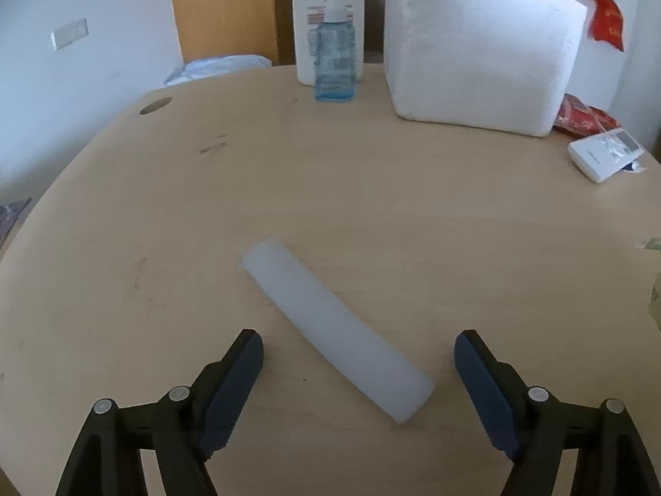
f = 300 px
Prompt: Give me the depth of the wooden table @ (404, 207).
A) 177 millimetres B) 100 millimetres C) 313 millimetres
Response: A) 177 millimetres

Prompt: Find the distance between the large white foam block @ (480, 44) and the camera.
A) 92 millimetres B) 46 millimetres C) 184 millimetres D) 23 millimetres
Response: C) 184 millimetres

Prompt: Between the long white foam bar @ (335, 328) and the small blue bottle @ (335, 59), which is at greater depth?
A) the small blue bottle B) the long white foam bar
Response: A) the small blue bottle

Prompt: Does the long white foam bar @ (335, 328) measure wider than 40 millimetres across?
A) No B) Yes
Response: A) No

